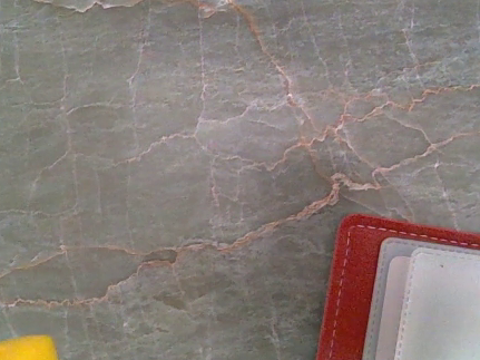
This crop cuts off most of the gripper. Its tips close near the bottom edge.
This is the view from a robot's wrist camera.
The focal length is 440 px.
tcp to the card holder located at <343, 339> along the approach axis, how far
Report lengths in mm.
Something like 29 millimetres.
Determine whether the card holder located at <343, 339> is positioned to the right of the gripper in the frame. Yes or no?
yes
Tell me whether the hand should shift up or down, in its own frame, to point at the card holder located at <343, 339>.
Move down.
